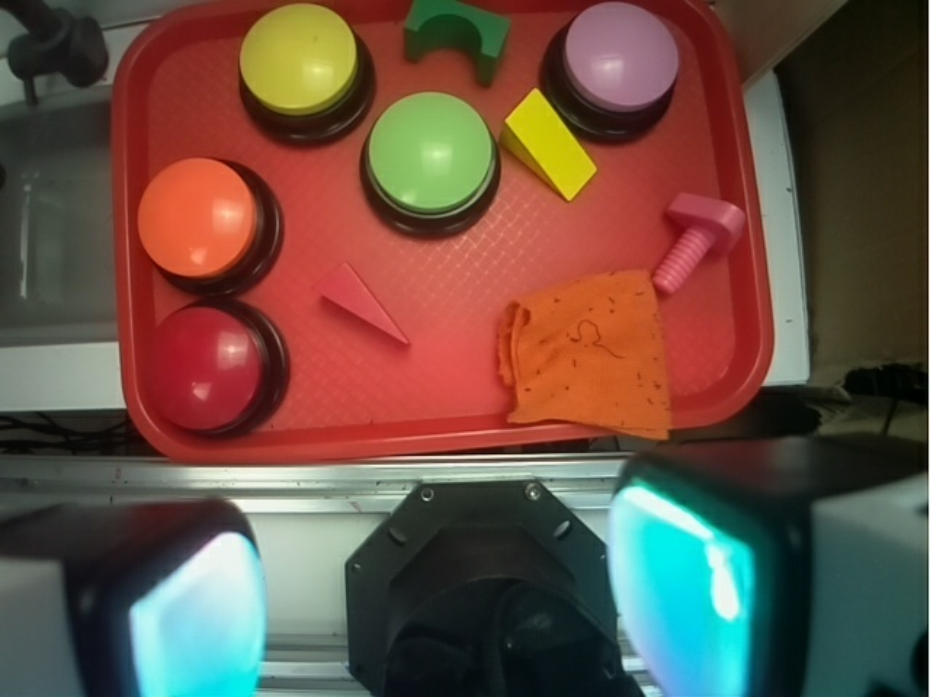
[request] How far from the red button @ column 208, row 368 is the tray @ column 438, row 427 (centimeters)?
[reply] It comes to 13.5 cm.
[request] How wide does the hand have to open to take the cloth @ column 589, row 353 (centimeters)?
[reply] 10.2 cm
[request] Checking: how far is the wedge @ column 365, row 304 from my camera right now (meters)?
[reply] Its depth is about 0.276 m.
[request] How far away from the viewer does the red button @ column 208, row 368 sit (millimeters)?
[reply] 261 mm from the camera.
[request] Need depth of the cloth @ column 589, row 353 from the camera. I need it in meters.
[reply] Estimated at 0.275 m.
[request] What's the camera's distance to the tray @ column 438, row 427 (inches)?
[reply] The tray @ column 438, row 427 sits about 11.4 in away.
